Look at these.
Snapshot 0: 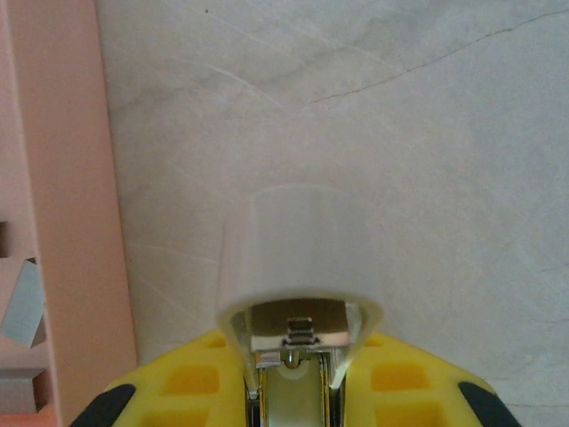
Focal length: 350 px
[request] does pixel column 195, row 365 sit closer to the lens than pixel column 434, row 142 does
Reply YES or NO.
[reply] YES
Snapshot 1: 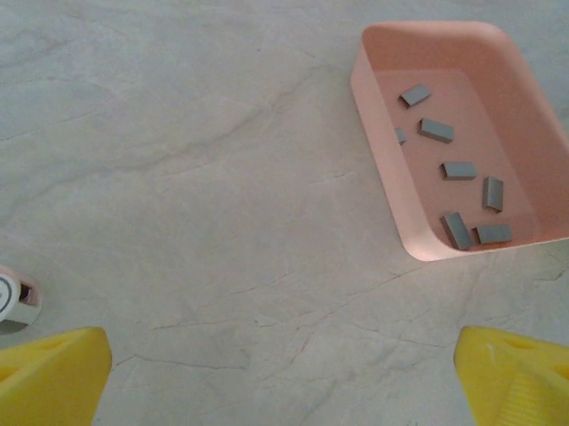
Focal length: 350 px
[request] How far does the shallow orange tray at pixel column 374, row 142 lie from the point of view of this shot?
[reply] About 25.3cm
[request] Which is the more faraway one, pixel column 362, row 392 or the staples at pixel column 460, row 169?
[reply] The staples at pixel column 460, row 169
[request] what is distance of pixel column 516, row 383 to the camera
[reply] About 7.1cm
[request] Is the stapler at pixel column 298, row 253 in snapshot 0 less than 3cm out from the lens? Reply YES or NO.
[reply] NO
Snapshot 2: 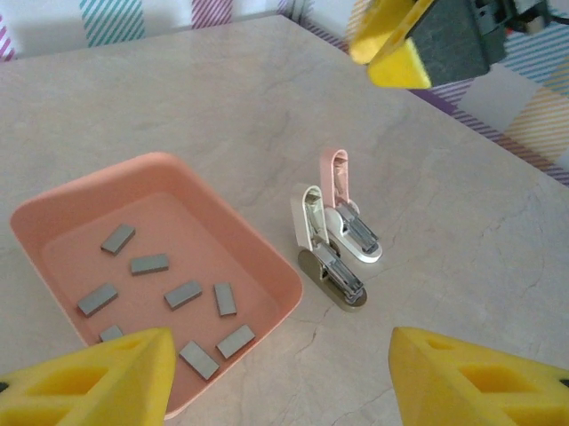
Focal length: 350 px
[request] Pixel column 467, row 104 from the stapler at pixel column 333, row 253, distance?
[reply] About 46.9cm
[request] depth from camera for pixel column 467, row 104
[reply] About 59.8cm
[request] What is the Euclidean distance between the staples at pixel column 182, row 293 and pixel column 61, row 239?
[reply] About 10.8cm
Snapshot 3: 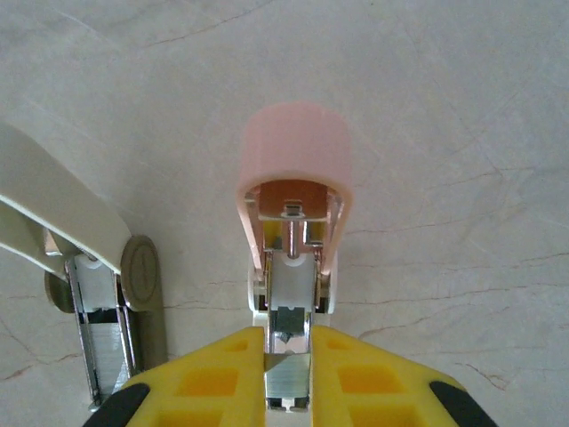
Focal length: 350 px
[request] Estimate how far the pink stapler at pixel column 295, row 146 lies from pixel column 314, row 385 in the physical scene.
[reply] About 4.3cm
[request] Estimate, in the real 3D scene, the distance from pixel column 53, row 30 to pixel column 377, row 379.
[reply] About 15.4cm
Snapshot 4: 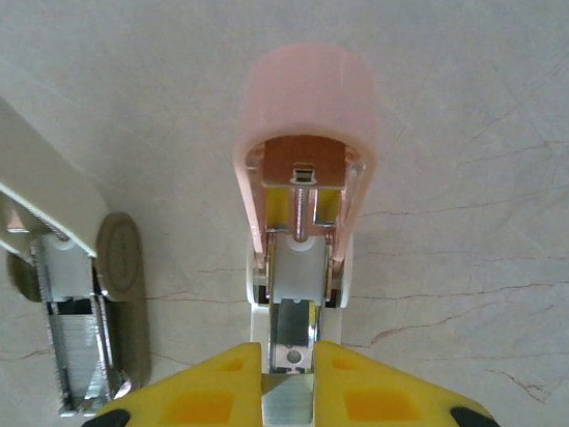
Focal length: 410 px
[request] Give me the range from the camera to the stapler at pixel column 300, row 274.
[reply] About 10.7cm
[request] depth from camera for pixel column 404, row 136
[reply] About 12.3cm
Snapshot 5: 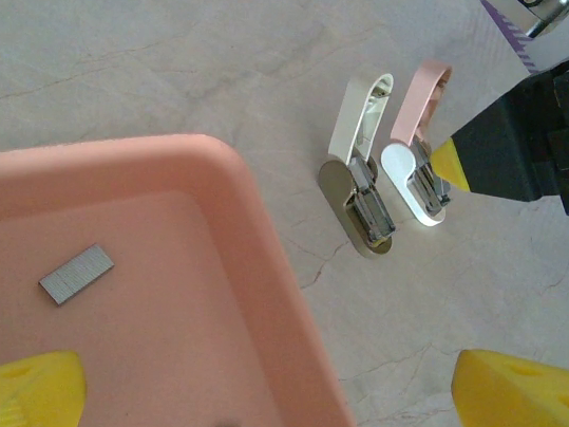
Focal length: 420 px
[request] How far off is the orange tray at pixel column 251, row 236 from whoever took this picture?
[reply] About 18.4cm
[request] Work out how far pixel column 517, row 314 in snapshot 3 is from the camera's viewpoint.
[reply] About 12.8cm
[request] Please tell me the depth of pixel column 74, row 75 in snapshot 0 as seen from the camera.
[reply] About 9.6cm
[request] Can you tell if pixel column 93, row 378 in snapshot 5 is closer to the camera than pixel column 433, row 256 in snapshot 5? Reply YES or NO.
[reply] YES
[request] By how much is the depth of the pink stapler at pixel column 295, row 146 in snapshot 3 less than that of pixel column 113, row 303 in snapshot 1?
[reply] 13.9cm
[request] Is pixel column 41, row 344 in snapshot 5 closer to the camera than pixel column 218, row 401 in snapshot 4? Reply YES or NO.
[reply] NO
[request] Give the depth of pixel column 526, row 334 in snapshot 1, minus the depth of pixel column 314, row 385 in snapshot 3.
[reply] 16.5cm
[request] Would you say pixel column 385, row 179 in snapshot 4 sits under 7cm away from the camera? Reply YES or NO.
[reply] NO
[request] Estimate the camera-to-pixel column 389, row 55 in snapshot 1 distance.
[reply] About 28.4cm
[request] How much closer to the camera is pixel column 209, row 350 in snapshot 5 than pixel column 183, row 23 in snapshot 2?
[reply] 37.5cm
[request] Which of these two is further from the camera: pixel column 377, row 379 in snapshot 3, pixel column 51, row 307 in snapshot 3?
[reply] Pixel column 51, row 307 in snapshot 3
